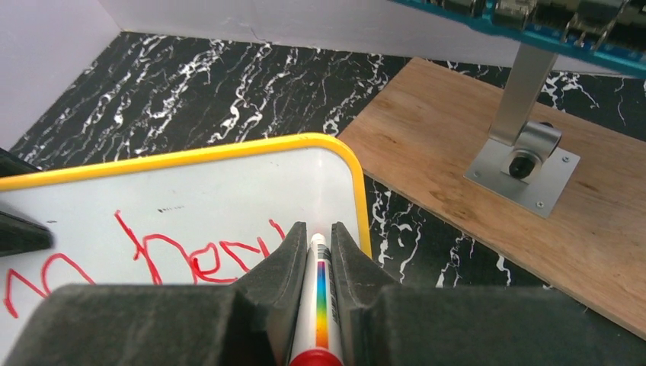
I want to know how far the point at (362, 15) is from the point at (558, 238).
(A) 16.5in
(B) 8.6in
(A) 16.5in
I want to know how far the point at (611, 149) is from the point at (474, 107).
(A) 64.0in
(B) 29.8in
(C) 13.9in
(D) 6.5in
(D) 6.5in
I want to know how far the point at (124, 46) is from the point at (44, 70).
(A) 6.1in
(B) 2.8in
(A) 6.1in
